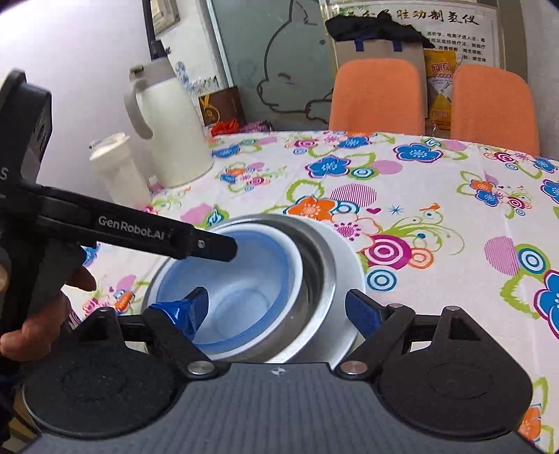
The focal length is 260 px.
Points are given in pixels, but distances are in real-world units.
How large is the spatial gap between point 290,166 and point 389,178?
17.5 cm

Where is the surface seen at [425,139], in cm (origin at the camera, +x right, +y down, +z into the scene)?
(29.2, -17.8, 44.5)

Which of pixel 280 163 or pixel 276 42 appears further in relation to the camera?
pixel 276 42

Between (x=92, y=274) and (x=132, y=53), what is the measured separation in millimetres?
636

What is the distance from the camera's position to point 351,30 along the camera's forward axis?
905 mm

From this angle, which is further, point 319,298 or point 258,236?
point 258,236

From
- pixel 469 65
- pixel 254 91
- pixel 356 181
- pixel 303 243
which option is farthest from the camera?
pixel 254 91

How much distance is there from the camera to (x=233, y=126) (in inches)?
60.98

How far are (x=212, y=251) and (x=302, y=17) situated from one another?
5.130 ft

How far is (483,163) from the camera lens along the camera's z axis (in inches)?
13.28

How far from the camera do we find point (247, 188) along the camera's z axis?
1.366 feet

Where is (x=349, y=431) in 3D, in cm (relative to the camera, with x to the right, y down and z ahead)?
(1.3, 3.7, 3.6)

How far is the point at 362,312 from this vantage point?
113 mm

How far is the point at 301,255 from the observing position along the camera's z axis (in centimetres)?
16.0

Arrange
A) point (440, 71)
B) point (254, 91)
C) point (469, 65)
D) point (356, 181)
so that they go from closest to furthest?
point (356, 181) < point (469, 65) < point (440, 71) < point (254, 91)

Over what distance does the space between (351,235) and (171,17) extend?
7.093 feet

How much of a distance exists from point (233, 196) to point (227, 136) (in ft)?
1.23

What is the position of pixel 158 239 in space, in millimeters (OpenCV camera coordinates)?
(-61, 5, 122)

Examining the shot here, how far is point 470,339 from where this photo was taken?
0.217ft

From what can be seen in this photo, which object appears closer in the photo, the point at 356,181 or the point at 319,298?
the point at 319,298

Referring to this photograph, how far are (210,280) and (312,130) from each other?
1585 millimetres

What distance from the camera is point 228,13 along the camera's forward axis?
126.7cm

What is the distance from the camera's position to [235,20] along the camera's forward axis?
129.3 centimetres
